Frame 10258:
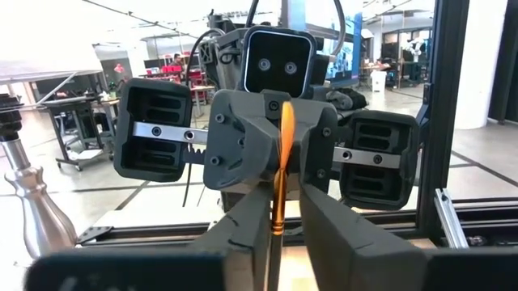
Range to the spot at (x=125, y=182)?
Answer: 302 cm.
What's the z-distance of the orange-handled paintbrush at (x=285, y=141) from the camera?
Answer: 9 cm.
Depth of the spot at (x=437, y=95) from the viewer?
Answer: 43 cm.
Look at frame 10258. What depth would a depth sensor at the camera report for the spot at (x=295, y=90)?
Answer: 19 cm.
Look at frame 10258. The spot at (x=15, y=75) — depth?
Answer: 27 cm.
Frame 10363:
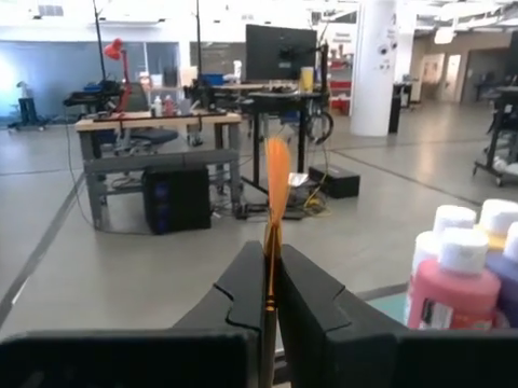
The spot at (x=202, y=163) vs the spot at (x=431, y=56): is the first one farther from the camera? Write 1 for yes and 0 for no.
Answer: 0
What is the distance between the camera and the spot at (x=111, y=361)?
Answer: 3 cm.
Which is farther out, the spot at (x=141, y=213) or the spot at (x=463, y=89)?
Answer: The spot at (x=463, y=89).
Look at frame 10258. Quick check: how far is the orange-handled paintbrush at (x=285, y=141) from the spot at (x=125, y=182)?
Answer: 335 cm.
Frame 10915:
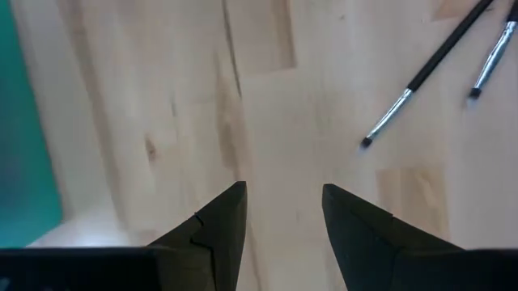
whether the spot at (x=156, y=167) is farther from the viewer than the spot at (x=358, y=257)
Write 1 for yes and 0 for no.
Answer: 1
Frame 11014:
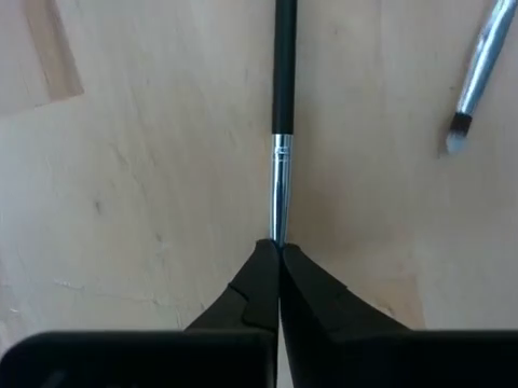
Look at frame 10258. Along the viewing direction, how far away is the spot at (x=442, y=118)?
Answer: 43 cm.
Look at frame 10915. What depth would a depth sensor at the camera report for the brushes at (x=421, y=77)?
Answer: 17 cm.
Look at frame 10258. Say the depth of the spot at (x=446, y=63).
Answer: 41 cm.
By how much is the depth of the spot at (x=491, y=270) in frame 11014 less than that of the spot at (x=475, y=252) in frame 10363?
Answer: 12 cm.
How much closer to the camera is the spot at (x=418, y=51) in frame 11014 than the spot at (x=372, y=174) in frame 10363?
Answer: 390 cm.
